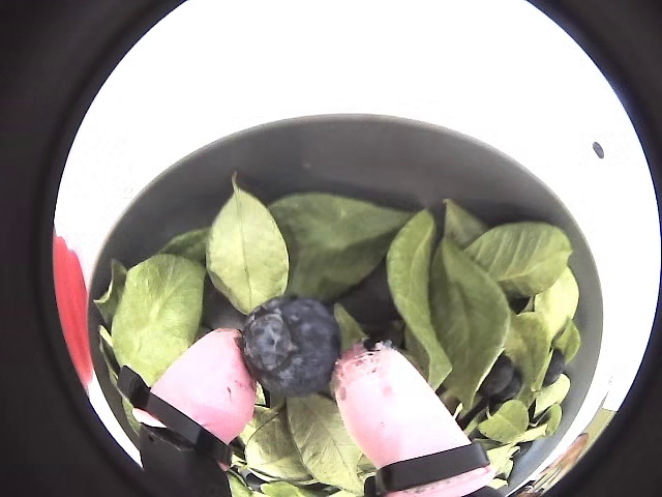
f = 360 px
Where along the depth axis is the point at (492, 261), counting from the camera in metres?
0.118

